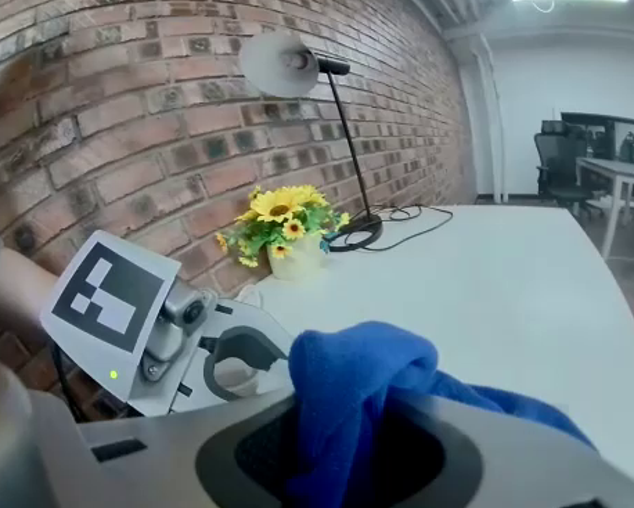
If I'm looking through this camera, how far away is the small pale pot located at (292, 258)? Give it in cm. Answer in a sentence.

The distance between the lens and the small pale pot located at (292, 258) is 38.7 cm.

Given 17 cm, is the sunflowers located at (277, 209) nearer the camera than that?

Nope.

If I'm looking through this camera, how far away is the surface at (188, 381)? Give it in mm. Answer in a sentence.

The distance from the camera to the surface at (188, 381) is 118 mm.

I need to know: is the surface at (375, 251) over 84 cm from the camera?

Nope.

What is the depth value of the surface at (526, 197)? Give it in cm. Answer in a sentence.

Seen from the camera, the surface at (526, 197) lies at a depth of 218.5 cm.

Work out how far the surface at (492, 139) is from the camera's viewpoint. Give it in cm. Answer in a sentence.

The depth of the surface at (492, 139) is 221.5 cm.

